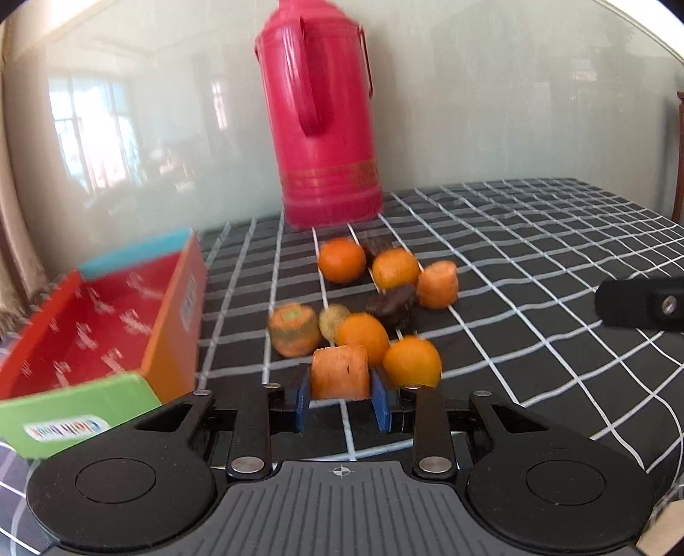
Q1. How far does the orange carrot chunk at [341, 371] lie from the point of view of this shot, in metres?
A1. The orange carrot chunk at [341, 371] sits about 0.138 m away.

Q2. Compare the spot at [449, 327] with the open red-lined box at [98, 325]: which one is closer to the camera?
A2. It looks like the spot at [449, 327] is nearer.

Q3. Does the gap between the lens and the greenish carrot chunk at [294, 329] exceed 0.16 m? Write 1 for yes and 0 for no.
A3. 1

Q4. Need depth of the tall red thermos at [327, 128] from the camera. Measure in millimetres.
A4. It's about 359 mm away.

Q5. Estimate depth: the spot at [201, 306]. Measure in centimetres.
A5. Maybe 28.5 cm.

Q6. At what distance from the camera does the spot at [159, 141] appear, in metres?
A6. It's about 0.454 m away.

